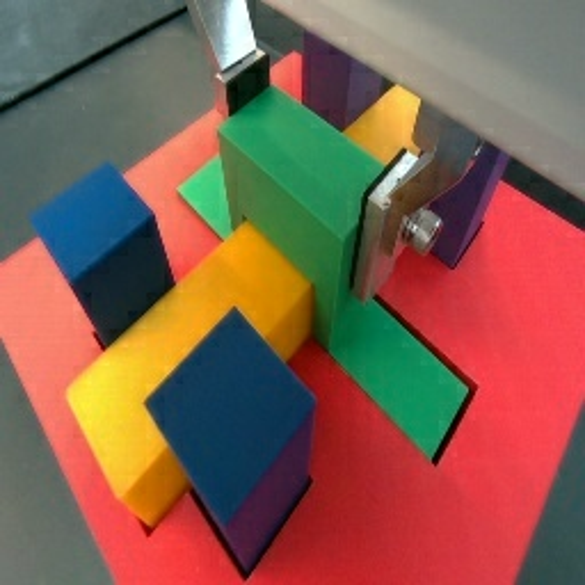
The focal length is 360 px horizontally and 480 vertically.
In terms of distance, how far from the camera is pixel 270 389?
3.40 inches

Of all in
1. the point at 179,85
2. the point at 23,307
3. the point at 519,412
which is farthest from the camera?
the point at 179,85

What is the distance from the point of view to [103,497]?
0.13 m

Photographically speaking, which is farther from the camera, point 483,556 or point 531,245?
point 531,245

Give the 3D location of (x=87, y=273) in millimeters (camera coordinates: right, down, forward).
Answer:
(-59, -4, 106)

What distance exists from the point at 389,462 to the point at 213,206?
12.8 cm

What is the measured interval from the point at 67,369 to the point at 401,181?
0.14m

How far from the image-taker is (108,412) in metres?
0.11

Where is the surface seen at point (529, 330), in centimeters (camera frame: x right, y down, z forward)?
(10.8, 1.3, 15.7)

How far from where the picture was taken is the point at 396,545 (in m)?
0.12

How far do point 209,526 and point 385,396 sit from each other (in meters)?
0.08

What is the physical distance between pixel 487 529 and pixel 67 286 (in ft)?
0.63

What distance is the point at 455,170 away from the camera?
0.292 ft

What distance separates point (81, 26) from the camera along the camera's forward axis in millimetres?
361

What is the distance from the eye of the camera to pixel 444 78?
0.07 metres

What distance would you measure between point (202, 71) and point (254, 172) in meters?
0.27

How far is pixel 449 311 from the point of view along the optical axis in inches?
6.37

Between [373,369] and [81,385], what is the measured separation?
0.11 m

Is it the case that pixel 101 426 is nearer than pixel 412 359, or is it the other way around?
pixel 101 426

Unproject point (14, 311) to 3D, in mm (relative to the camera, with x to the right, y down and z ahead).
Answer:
(-127, 7, 166)

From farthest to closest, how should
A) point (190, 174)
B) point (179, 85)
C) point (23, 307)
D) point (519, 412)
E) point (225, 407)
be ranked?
point (179, 85) > point (190, 174) > point (23, 307) > point (519, 412) > point (225, 407)

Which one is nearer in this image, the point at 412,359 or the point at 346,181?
the point at 346,181

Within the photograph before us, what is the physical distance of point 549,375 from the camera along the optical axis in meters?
0.15
